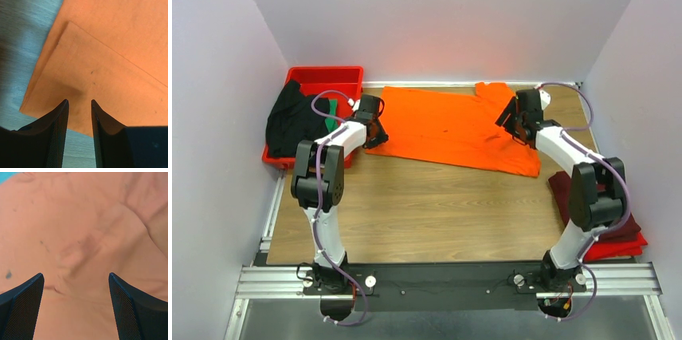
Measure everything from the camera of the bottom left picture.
<question>Should the TCP slide left or right to align with the wrinkled orange t-shirt at x=84, y=239?
A) right
B) left</question>
<answer>A</answer>
<question>What's the z-distance of the wrinkled orange t-shirt at x=84, y=239 from the camera?
A) 0.49 m
B) 0.25 m</question>
<answer>B</answer>
